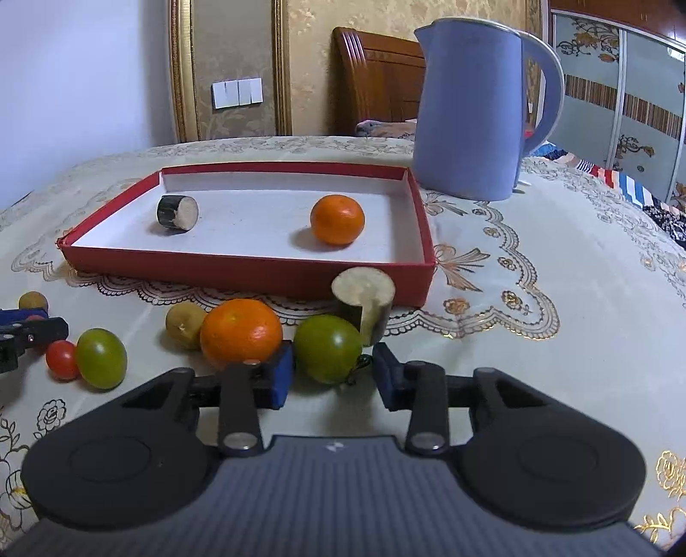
**Question:** Point to a green fruit.
**Answer:** (102, 358)

**Question:** Estimate, in the real 3D scene, the distance from the spot at (81, 167) to the spot at (352, 235). Roughly is fine. Tell me briefly.
**Answer:** Around 32 in.

**Question:** How far away does the green tomato at (328, 348) sit from the point where this was shot? Roughly is fine. Answer in a sentence.
**Answer:** I'd estimate 6 in.

**Question:** Where in the image can you see a red tray?
**Answer:** (240, 274)

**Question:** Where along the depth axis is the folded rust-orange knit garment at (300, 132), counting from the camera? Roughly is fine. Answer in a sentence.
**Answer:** This photo doesn't show any folded rust-orange knit garment.

**Question:** Checking: how far is the spot at (487, 176) from my camera right now? Roughly is fine. Tell me briefly.
**Answer:** 14 in.

**Question:** Find the blue kettle. Give the pixel, then the depth in inches.
**Answer:** (470, 112), 13 in

